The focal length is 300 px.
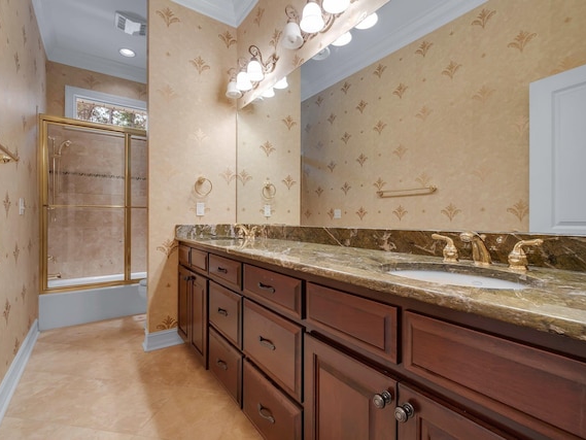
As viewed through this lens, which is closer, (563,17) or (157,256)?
(563,17)

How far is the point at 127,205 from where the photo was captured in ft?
10.5

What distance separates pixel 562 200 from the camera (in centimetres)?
83

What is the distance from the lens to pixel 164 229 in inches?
88.1

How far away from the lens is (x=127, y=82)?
3.56 meters

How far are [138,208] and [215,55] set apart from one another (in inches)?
71.5

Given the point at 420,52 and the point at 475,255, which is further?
the point at 420,52

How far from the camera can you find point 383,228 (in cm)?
134

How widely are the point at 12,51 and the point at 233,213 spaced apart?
64.0 inches

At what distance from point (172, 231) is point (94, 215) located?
163 centimetres

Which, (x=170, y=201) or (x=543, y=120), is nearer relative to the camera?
(x=543, y=120)

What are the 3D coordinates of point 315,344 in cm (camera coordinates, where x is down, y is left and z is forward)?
(38, -7, 91)

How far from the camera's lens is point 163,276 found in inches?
88.7

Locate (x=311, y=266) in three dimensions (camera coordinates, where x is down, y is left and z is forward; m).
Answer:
(0.14, -0.06, 0.89)

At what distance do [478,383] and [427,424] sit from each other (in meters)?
0.17

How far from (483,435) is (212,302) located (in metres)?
1.39

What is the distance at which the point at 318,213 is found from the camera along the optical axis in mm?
1720

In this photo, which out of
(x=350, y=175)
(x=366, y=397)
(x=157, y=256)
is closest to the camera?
(x=366, y=397)

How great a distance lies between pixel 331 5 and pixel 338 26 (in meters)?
0.10

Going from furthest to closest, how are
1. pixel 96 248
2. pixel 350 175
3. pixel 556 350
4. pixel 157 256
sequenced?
1. pixel 96 248
2. pixel 157 256
3. pixel 350 175
4. pixel 556 350

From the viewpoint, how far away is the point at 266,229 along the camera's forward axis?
88.1 inches

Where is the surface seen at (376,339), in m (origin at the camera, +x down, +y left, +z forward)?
(0.29, -0.20, 0.71)

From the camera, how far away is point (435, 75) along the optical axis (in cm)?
114
